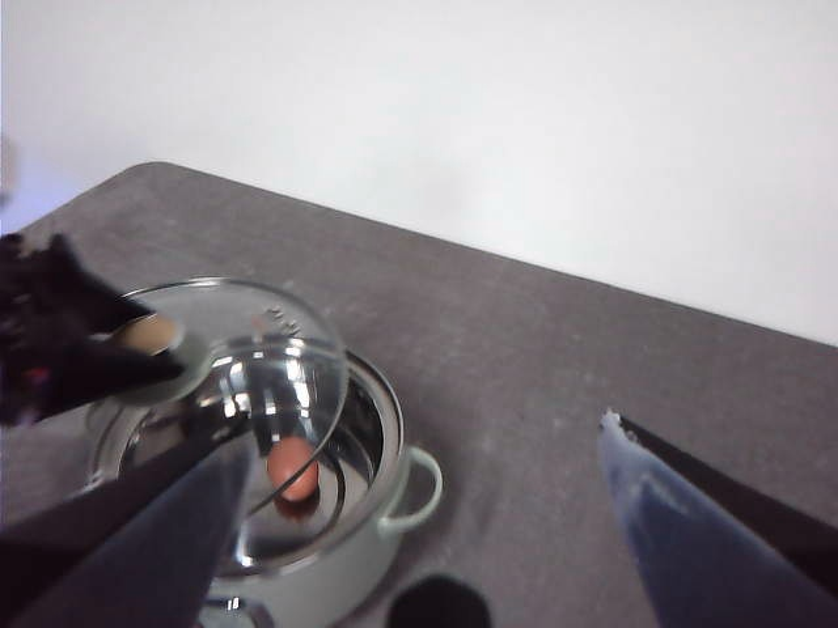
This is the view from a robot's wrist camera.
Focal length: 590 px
How far to the left or right of where the gripper is pointing is the pot @ (x=392, y=525) (centimeters)?
Answer:
Left 2.7 centimeters.
How far does the hand have to reach forward to get level with the pot @ (x=392, y=525) (centimeters)?
Answer:
23.5 centimeters.
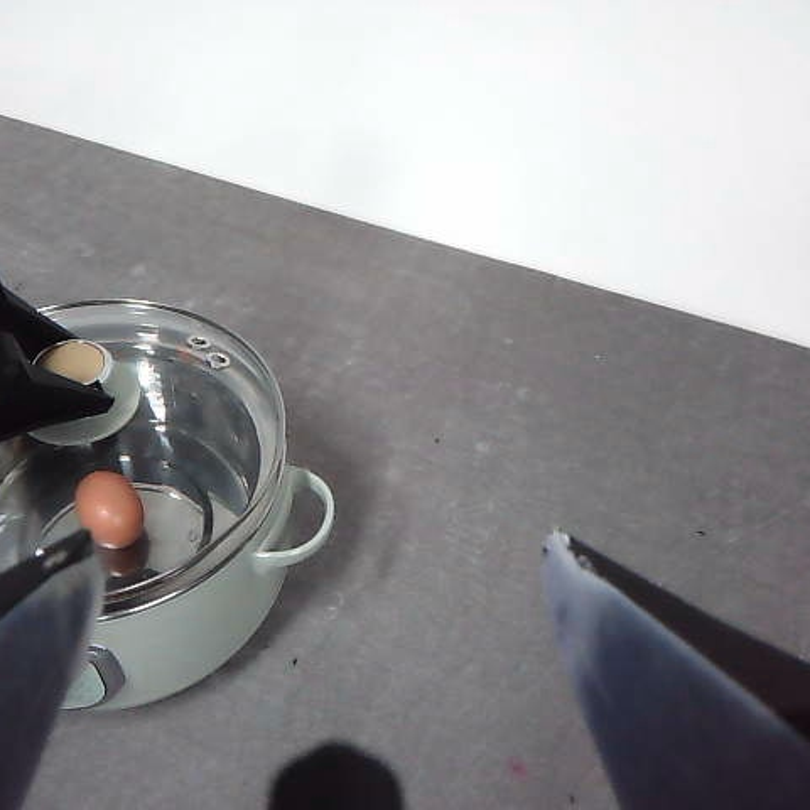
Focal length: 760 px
How far to the left or right of where the gripper is pointing is the pot @ (x=194, y=635) (centimeters)?
Answer:
Left 7.6 centimeters.
How far does the hand have to reach forward to get level with the pot @ (x=194, y=635) (centimeters)?
Answer:
25.5 centimeters.
